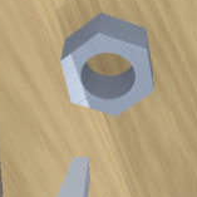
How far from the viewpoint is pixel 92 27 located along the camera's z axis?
8.48 inches

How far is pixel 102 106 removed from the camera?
0.734ft

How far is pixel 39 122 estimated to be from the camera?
25.1 cm

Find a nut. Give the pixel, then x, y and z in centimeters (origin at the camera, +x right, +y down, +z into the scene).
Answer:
(100,85), at (0.1, -0.5, 22.9)

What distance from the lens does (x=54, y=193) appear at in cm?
27.3

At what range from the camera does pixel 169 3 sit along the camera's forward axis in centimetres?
21.7

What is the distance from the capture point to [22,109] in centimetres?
24.8
